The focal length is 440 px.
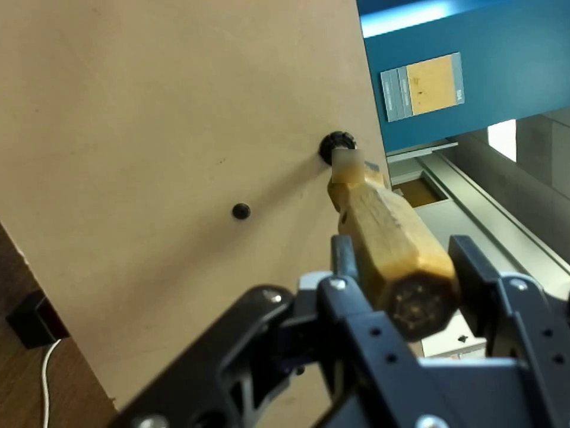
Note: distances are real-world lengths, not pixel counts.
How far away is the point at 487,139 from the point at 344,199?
13.172 ft

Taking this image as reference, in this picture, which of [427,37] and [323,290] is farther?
[427,37]

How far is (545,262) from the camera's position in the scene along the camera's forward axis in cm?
276.4

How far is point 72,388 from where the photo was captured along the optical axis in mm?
1226

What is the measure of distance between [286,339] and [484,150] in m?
4.20

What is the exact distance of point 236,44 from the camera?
28.6 cm

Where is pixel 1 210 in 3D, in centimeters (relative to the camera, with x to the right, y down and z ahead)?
(-20.1, -0.3, 32.9)

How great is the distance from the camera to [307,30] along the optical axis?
0.927 ft

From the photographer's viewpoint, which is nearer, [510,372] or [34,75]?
[510,372]

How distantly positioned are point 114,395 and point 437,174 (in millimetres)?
4020

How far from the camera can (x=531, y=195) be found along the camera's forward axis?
3251 millimetres

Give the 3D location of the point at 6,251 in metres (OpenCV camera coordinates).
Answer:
(-0.673, 0.090, 1.118)

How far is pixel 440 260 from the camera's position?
0.14 m

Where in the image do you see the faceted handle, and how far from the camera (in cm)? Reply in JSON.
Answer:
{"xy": [393, 238], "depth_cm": 15.6}

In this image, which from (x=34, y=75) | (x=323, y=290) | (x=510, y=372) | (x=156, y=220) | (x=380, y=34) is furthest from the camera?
(x=380, y=34)

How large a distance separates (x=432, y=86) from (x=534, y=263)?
5.606ft

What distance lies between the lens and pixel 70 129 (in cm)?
30.6

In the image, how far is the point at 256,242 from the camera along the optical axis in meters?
0.34
